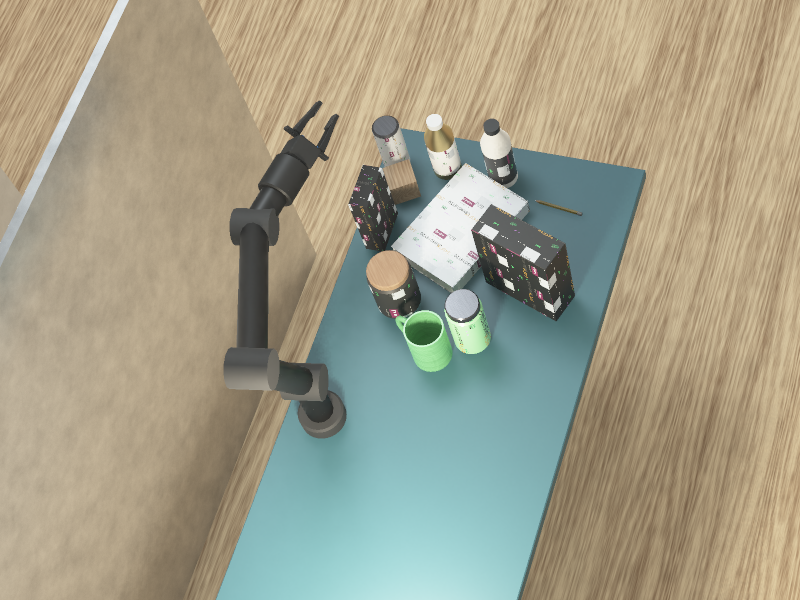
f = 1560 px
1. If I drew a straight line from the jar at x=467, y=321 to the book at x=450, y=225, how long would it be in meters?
Measured point to point, the jar at x=467, y=321 and the book at x=450, y=225 are 0.28m apart.
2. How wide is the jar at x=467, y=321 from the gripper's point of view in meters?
The estimated width of the jar at x=467, y=321 is 0.06m.
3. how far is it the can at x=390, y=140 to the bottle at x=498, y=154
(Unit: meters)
Straight-line distance, the can at x=390, y=140 to the bottle at x=498, y=154: 0.21m.
